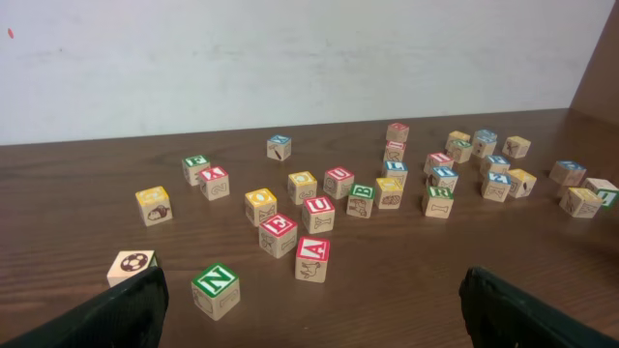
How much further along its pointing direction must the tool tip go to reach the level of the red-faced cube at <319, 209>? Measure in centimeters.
23.5 cm
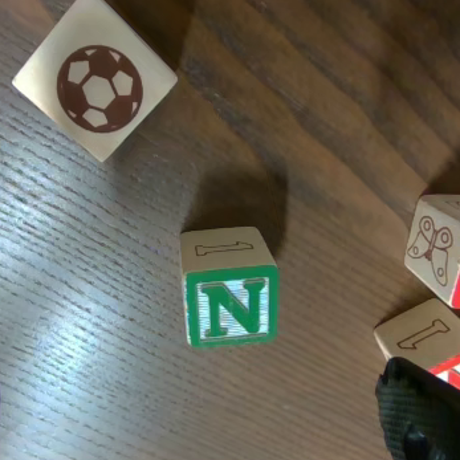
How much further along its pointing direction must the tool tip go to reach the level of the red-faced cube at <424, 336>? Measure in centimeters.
5.9 cm
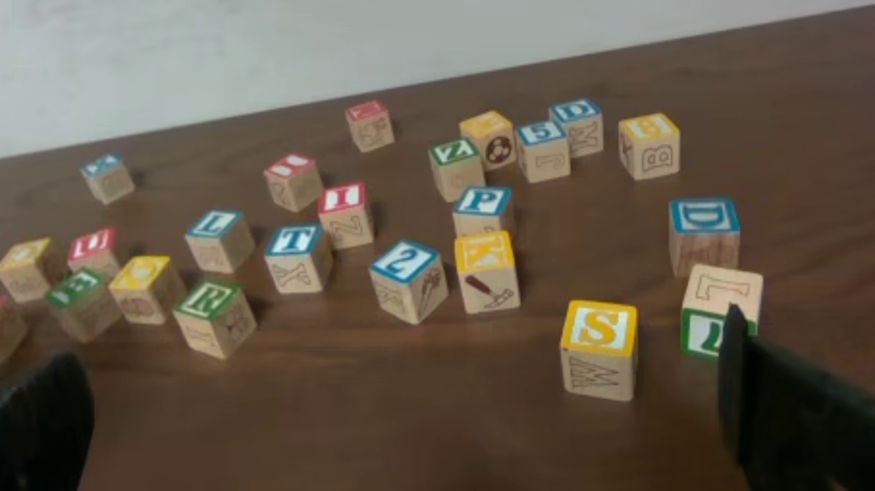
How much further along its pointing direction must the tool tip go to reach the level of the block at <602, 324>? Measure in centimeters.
15.4 cm
